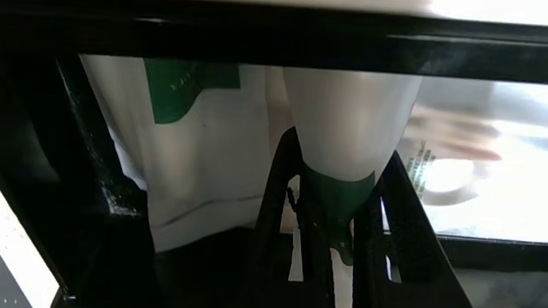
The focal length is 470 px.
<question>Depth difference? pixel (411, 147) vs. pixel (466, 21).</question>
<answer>7.6 cm</answer>
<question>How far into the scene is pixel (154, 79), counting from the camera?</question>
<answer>11.0 cm</answer>
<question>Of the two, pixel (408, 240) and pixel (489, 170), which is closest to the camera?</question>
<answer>pixel (408, 240)</answer>
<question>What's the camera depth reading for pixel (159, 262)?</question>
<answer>17.8 cm</answer>
